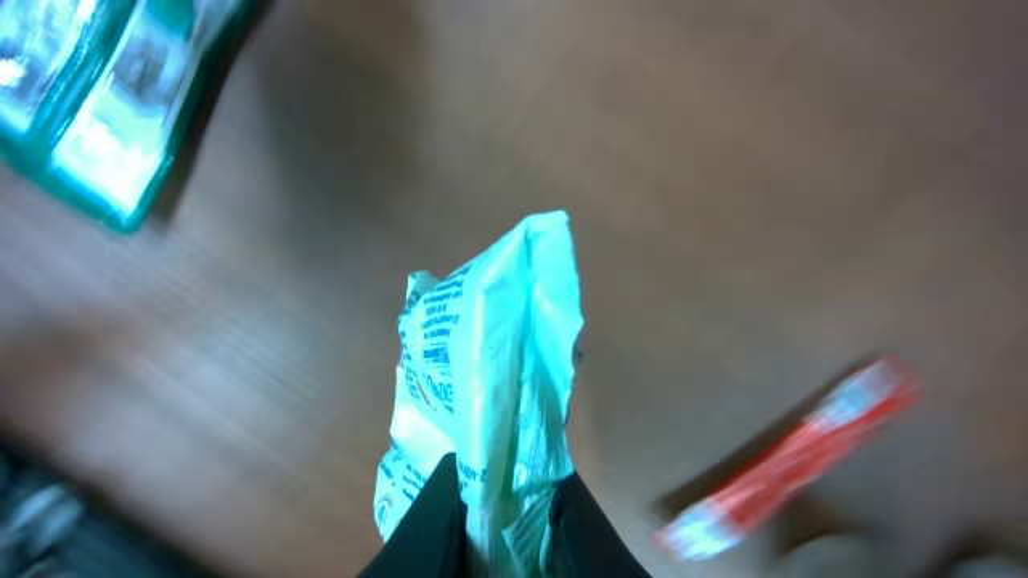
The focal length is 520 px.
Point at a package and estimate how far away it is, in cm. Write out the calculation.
Location: (876, 392)
Endpoints: (776, 445), (807, 484)
Span in the image = sqrt((807 - 776)^2 + (484 - 445)^2) = 50 px
Physical span ≈ 2.8 cm
Depth = focal length * physical span / span in the image = 520 * 2.8 / 50 = 29.1 cm
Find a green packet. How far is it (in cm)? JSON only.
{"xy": [119, 56], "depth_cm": 29.8}
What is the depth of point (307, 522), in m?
0.346
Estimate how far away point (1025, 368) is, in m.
0.266
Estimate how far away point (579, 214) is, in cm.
28.7
